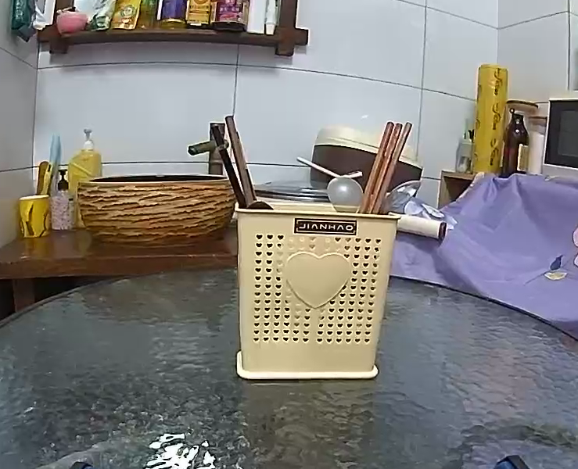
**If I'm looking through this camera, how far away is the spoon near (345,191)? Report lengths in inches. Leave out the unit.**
18.9

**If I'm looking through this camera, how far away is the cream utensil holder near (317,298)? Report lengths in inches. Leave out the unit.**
16.5

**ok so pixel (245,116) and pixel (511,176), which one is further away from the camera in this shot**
pixel (245,116)

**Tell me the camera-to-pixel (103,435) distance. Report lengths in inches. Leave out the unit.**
12.6

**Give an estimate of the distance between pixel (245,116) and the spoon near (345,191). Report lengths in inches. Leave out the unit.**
39.0

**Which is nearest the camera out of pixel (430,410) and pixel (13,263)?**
pixel (430,410)

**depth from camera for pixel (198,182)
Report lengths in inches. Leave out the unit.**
39.5

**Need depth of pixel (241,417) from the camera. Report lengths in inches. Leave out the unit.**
14.2

